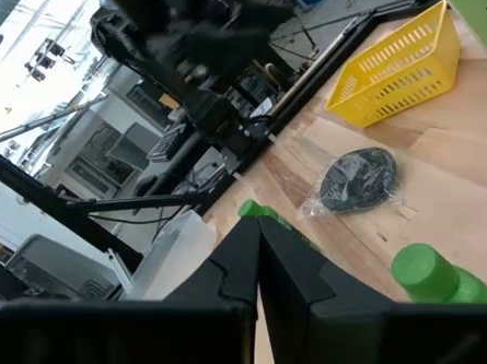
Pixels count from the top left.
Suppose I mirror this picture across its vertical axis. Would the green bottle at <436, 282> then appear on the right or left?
left
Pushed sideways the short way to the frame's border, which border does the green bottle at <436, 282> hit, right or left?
right
